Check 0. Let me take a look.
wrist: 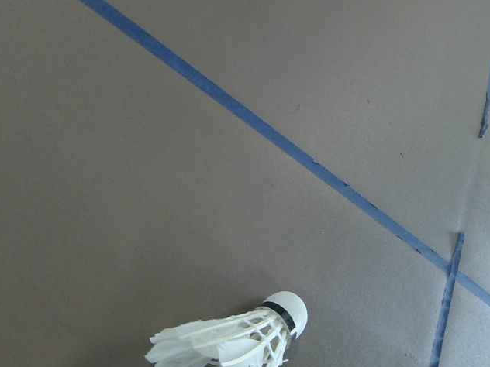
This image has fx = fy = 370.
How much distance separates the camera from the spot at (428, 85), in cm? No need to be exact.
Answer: 36 centimeters.
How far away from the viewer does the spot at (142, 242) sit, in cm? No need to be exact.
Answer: 20 centimeters.
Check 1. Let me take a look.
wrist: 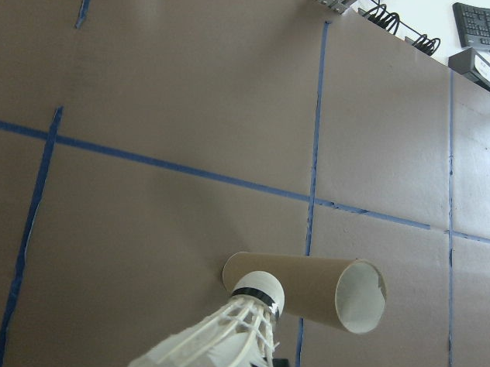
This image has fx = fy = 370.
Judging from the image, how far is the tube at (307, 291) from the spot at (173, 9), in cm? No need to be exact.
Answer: 44 centimeters.
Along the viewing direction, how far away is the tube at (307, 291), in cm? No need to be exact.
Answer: 36 centimeters.
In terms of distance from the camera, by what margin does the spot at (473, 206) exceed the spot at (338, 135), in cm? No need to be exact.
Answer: 18 centimeters.
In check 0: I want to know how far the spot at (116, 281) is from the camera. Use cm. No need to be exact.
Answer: 19 centimeters.
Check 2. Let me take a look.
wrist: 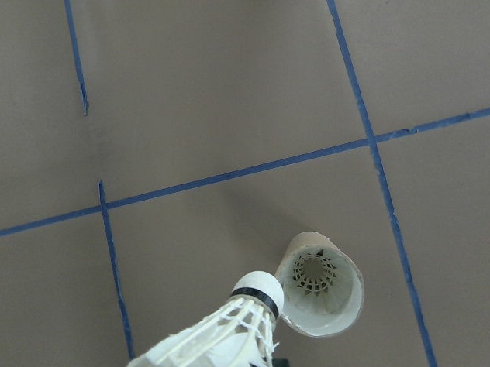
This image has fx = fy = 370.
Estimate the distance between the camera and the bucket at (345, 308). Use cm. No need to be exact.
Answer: 27 centimeters.
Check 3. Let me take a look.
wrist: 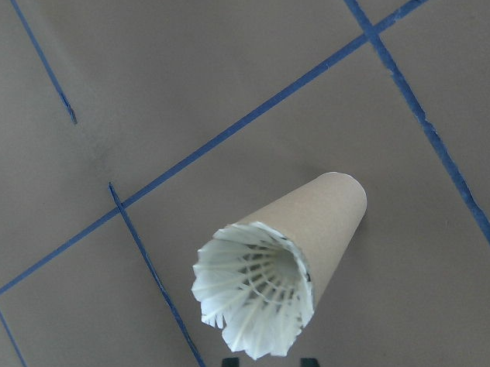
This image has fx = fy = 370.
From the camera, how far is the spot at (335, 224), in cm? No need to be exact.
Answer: 25 centimeters.
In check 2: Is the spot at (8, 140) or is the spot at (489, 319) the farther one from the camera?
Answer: The spot at (8, 140).
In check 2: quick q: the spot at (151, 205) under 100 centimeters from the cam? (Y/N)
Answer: Y.
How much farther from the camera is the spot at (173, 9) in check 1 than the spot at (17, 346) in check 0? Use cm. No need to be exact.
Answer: 37 centimeters.
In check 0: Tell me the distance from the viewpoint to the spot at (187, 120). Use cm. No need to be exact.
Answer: 23 centimeters.
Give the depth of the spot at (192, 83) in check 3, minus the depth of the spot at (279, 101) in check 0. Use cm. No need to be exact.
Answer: 19 centimeters.
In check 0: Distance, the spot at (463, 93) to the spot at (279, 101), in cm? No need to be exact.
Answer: 24 centimeters.
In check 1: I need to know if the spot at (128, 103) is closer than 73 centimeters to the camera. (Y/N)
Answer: Y.
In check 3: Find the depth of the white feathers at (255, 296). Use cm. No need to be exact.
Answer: 22 centimeters.
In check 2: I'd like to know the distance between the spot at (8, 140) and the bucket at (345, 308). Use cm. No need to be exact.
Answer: 57 centimeters.
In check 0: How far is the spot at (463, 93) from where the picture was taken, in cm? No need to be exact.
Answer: 39 centimeters.
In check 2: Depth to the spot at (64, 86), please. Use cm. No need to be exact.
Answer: 57 centimeters.
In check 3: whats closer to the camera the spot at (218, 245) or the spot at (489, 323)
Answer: The spot at (218, 245).
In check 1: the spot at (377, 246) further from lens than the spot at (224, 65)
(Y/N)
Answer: Y.
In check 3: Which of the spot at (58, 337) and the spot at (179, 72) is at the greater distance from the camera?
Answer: The spot at (58, 337).
